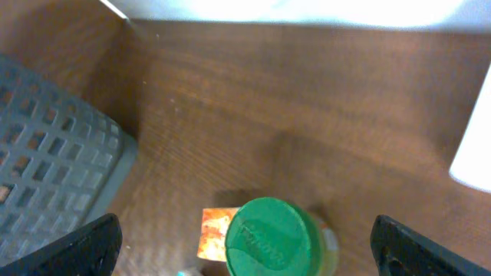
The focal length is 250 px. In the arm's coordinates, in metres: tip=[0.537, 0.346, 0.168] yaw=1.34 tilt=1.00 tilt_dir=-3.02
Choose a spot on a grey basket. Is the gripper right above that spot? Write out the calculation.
Grey basket: pixel (69, 150)
Where the gripper would land: (304, 244)
Gap right in the picture: about -0.302 m
Gap up in the picture: about 0.124 m
Picture right, in the arm's axes = (cos(yaw), sin(yaw)) = (cos(1.34), sin(1.34)) = (0.229, 0.973)
Picture up, in the arm's axes = (-sin(yaw), cos(yaw)) = (-0.973, 0.229)
Move = gap right * picture right + gap up * picture up = -0.302 * (0.229, 0.973) + 0.124 * (-0.973, 0.229) = (-0.190, -0.265) m
New position = tip + move = (0.537, 0.346) + (-0.190, -0.265) = (0.347, 0.081) m
Length of the move = sqrt((-0.190)^2 + (-0.265)^2) = 0.326 m
Lined up (within 0.02 m)? 0.326 >= 0.02, so no
